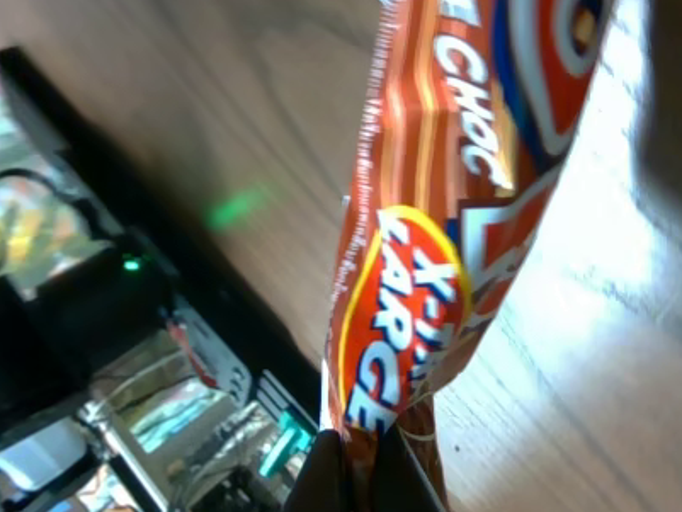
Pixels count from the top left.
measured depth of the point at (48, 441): 41.1 centimeters
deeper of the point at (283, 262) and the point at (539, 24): the point at (283, 262)
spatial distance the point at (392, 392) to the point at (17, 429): 27.4 centimeters
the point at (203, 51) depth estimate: 22.8 centimeters
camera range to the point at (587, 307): 15.3 centimeters
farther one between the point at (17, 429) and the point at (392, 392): the point at (17, 429)
